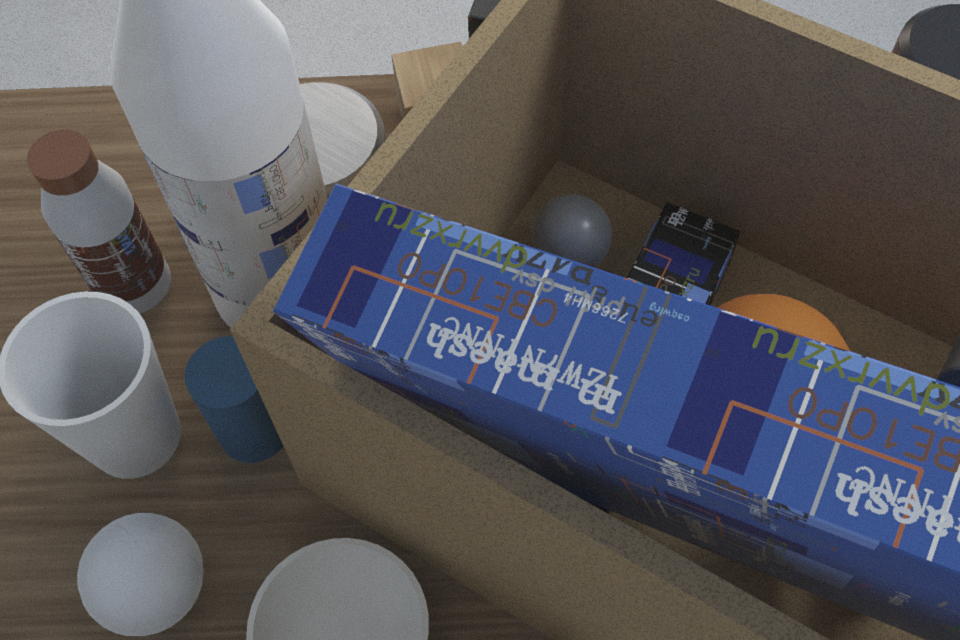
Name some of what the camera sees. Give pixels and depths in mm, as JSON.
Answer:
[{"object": "cup", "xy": [87, 375], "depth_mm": 550}]

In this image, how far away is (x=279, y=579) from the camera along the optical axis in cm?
51.2

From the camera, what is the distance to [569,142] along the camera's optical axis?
2.075 feet

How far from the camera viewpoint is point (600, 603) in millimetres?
423

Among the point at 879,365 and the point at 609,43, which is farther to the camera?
the point at 609,43

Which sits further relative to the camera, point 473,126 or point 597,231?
point 597,231

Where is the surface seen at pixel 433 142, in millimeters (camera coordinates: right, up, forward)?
(-20, 78, 470)

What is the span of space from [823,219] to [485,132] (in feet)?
0.612

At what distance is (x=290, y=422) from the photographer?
46.8cm

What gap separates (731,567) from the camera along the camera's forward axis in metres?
0.529

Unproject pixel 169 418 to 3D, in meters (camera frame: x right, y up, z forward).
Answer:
(-0.157, -0.050, 0.542)

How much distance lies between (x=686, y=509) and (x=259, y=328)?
172 mm

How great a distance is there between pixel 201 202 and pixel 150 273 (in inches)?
4.91

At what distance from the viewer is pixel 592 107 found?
1.953 ft

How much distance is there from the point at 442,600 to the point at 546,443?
0.188 m

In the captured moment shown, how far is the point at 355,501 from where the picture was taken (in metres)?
0.518

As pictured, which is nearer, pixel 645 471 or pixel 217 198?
pixel 645 471

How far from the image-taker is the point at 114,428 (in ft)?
1.620
